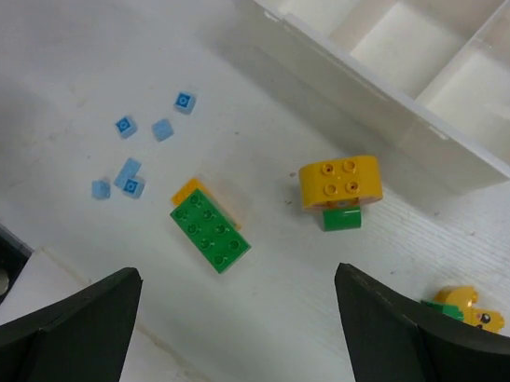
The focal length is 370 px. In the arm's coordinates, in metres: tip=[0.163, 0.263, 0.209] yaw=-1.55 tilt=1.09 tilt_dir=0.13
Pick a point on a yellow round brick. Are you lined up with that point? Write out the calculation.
Yellow round brick: at (340, 180)
Where the gripper would land if lowered vertically: (288, 289)
Offset right in the picture ≈ 0.049 m
Offset up in the picture ≈ 0.079 m
Picture right, in the arm's axes = (cos(yaw), sin(yaw)) = (cos(-1.55), sin(-1.55)) = (0.021, -1.000)
Picture up, in the arm's axes = (-sin(yaw), cos(yaw)) = (1.000, 0.021)
Move = offset right × picture right + offset up × picture up = 0.049 × (0.021, -1.000) + 0.079 × (1.000, 0.021) = (0.080, -0.047) m
Target = tip + move = (0.163, 0.263) + (0.080, -0.047) = (0.243, 0.216) m
Distance to move = √(0.080² + (-0.047)²) = 0.093 m
Lined up (within 0.02 m)? 0.093 ≥ 0.02, so no
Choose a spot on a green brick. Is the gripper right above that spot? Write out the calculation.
Green brick: at (211, 229)
Where the gripper would land if lowered vertically: (288, 289)
Offset right in the picture ≈ -0.049 m
Offset up in the picture ≈ 0.044 m
Picture right, in the arm's axes = (cos(yaw), sin(yaw)) = (cos(-1.55), sin(-1.55)) = (0.021, -1.000)
Picture up, in the arm's axes = (-sin(yaw), cos(yaw)) = (1.000, 0.021)
Move = offset right × picture right + offset up × picture up = -0.049 × (0.021, -1.000) + 0.044 × (1.000, 0.021) = (0.043, 0.050) m
Target = tip + move = (0.163, 0.263) + (0.043, 0.050) = (0.206, 0.313) m
Distance to move = √(0.043² + 0.050²) = 0.066 m
Lined up (within 0.02 m)? 0.066 ≥ 0.02, so no
